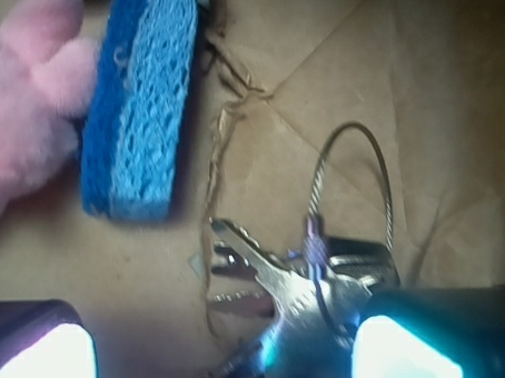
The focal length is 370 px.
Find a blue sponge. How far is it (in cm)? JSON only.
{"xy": [131, 129], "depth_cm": 8.3}
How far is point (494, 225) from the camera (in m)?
0.092
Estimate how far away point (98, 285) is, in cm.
10.7
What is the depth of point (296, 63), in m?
0.114
